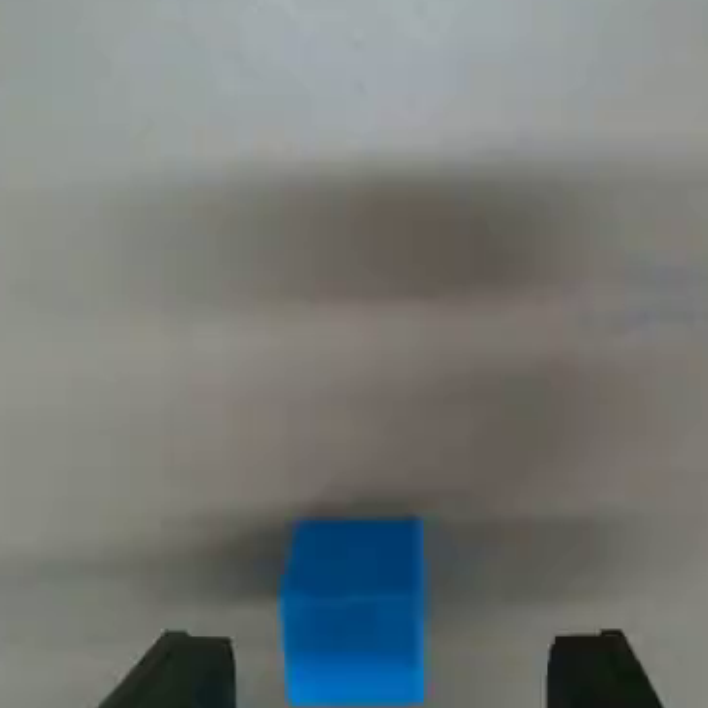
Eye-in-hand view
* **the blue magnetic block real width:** 3.5cm.
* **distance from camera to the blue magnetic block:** 17.8cm.
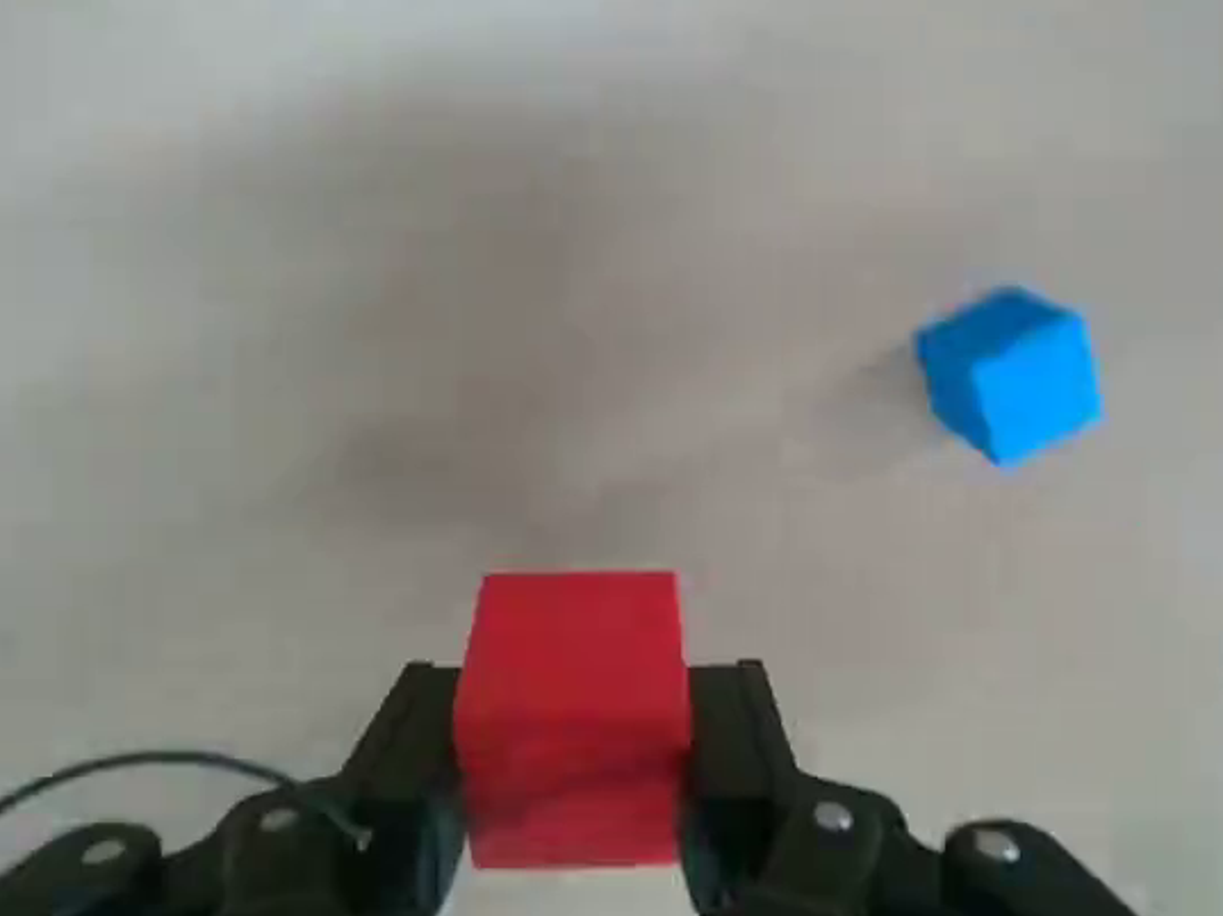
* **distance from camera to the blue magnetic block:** 24.5cm.
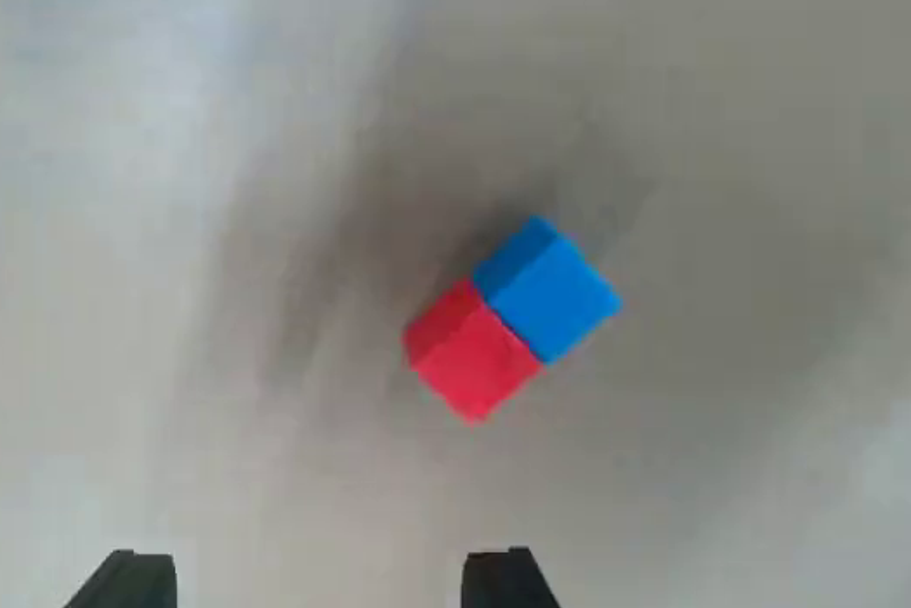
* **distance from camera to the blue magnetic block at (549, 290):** 23.0cm.
